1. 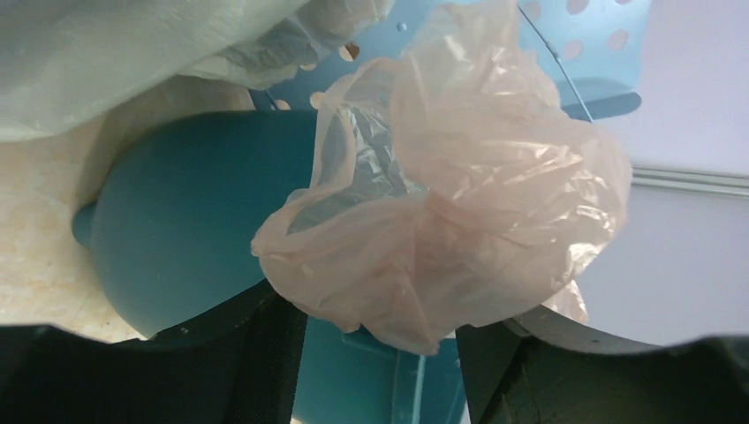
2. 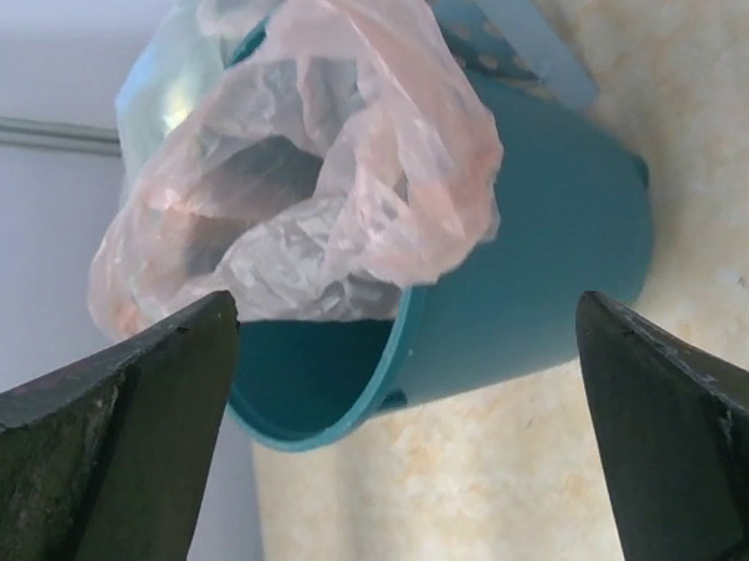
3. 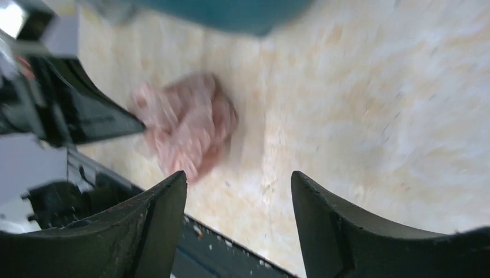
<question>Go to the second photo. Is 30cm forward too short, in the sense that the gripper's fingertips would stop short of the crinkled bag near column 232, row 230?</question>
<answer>no</answer>
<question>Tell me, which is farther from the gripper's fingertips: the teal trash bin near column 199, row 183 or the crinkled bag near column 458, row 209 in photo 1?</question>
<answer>the teal trash bin</answer>
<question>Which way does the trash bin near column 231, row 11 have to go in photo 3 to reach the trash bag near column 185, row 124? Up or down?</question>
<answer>down</answer>
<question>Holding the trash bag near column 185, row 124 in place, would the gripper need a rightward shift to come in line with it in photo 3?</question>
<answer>no</answer>
